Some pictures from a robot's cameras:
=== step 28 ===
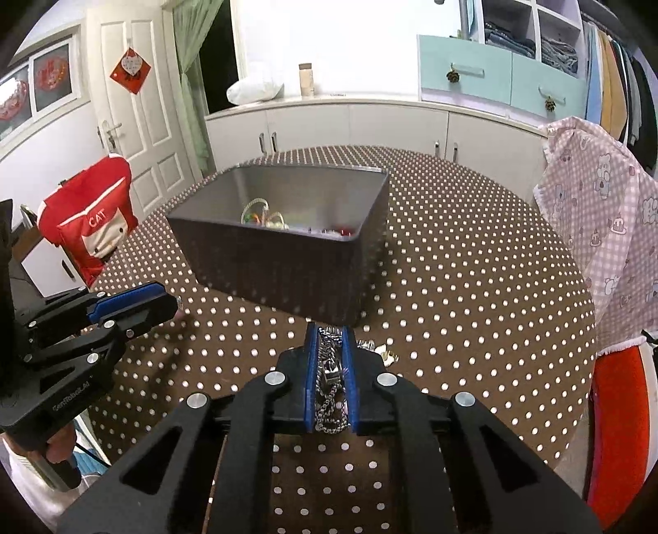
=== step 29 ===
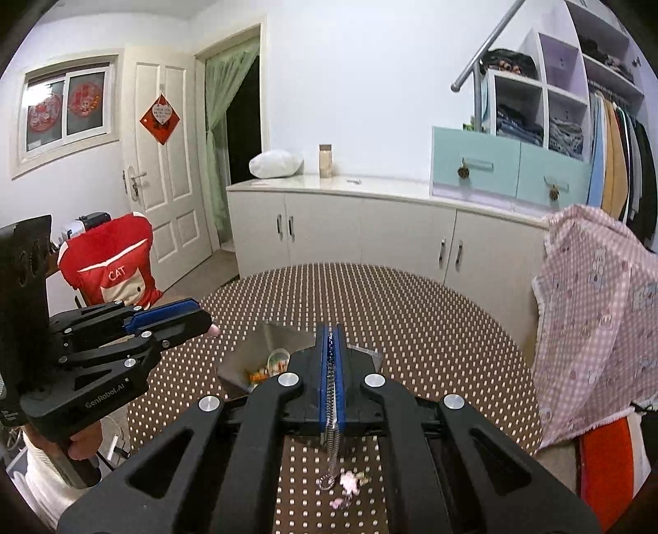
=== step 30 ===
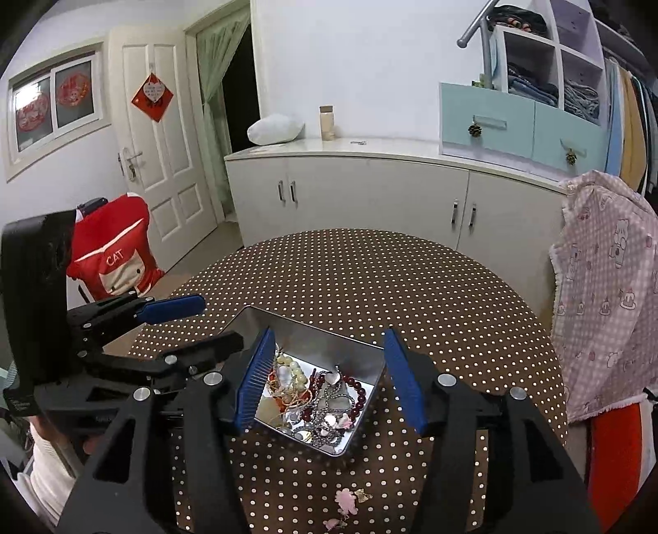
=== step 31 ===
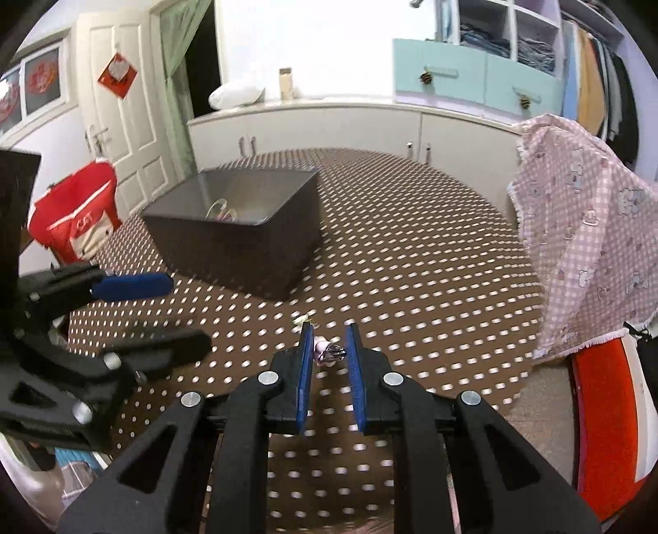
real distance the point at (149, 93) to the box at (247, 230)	231.0 cm.
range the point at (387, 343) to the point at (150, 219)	20.6 cm.
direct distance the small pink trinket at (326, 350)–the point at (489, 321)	12.4 cm.
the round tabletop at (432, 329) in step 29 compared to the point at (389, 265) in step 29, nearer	The round tabletop at (432, 329) in step 29.
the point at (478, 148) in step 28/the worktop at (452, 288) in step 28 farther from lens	The point at (478, 148) in step 28.
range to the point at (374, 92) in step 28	109.8 cm.
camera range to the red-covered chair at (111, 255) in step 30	69.1 cm.
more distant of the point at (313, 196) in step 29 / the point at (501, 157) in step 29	The point at (313, 196) in step 29.
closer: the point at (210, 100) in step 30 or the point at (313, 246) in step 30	The point at (313, 246) in step 30.
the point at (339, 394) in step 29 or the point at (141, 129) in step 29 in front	The point at (339, 394) in step 29.
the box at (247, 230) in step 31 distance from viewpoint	14.5 cm.
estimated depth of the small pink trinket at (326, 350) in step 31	11.9 cm.
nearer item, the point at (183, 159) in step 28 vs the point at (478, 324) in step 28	The point at (478, 324) in step 28.
